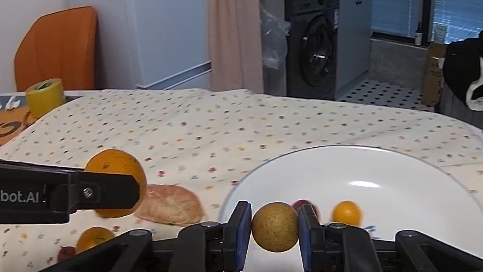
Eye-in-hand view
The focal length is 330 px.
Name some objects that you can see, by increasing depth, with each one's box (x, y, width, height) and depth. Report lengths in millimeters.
- yellow tape roll: [26, 79, 40, 40], 484 mm
- orange chair: [14, 7, 83, 84], 1006 mm

